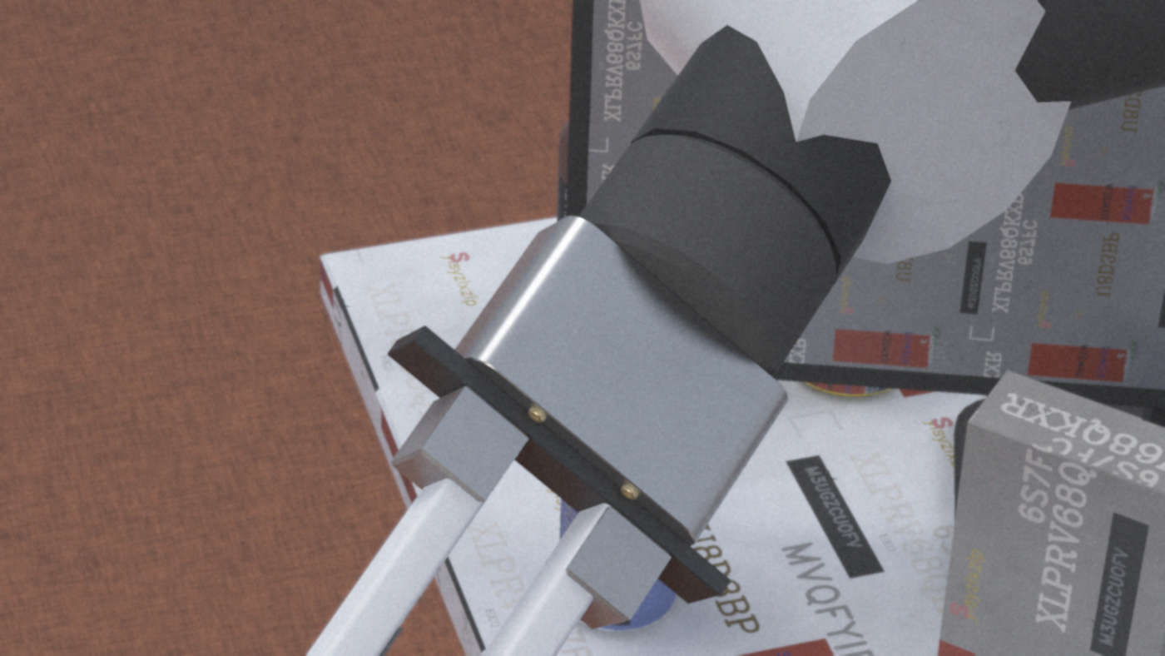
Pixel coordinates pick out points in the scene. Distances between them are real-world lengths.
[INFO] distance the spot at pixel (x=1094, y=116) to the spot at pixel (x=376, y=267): 44 centimeters
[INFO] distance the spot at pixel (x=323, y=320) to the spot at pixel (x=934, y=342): 172 centimeters
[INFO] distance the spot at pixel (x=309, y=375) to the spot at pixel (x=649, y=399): 216 centimeters
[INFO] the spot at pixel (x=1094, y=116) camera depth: 136 centimeters
